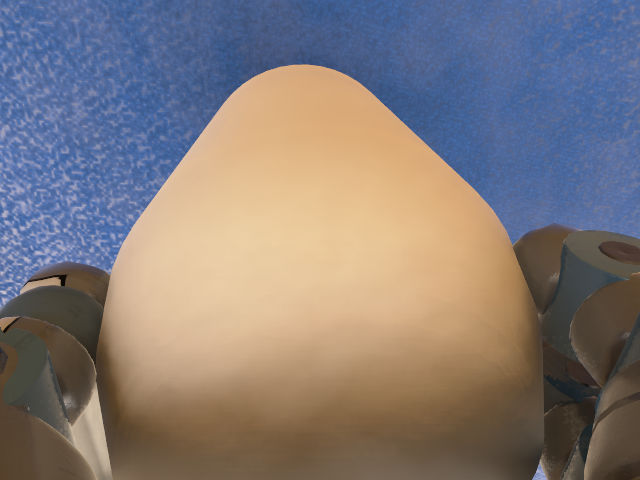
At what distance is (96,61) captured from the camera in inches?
11.68

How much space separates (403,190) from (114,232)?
0.329m

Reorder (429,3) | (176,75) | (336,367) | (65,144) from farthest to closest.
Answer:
1. (65,144)
2. (176,75)
3. (429,3)
4. (336,367)

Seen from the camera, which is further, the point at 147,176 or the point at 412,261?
the point at 147,176

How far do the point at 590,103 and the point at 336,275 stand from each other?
0.311 metres

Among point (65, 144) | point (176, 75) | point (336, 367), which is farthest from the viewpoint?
point (65, 144)

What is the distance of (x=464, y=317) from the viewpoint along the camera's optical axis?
6.9 cm

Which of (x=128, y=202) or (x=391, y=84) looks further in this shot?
(x=128, y=202)

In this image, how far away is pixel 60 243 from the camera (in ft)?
1.188

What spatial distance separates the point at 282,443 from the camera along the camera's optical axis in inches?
2.73

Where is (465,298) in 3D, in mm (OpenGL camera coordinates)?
(24, -10, -72)

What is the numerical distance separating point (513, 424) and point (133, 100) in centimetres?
31.2

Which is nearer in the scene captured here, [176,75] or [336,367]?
[336,367]

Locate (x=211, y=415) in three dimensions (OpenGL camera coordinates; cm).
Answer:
(-1.7, -2.8, -7.0)

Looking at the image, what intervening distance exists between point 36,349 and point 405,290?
0.064m

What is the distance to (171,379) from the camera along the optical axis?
69mm

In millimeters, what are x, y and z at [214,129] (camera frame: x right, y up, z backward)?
(-32, 34, -135)

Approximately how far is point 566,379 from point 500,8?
0.838 ft

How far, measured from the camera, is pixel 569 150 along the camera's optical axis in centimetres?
31.5

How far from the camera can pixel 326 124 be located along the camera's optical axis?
0.102 m

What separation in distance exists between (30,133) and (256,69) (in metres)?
0.174

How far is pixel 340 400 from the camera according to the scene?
68mm

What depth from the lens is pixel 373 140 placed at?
3.71 inches
